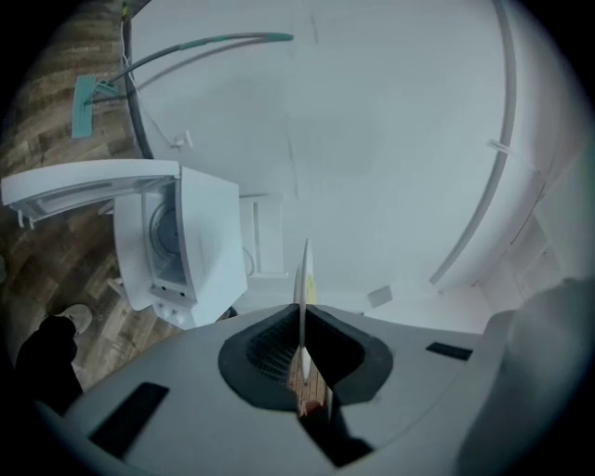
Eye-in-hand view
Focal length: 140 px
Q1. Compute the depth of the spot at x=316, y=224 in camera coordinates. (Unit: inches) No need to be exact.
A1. 30 inches

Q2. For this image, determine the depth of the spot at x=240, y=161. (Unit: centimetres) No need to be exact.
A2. 56 centimetres

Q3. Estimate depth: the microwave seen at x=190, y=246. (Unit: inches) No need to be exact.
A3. 12 inches

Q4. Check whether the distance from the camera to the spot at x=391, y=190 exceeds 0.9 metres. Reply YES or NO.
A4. NO

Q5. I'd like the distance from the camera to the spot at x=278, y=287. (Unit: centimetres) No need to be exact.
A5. 123 centimetres

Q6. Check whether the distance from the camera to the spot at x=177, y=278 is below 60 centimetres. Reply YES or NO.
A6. YES

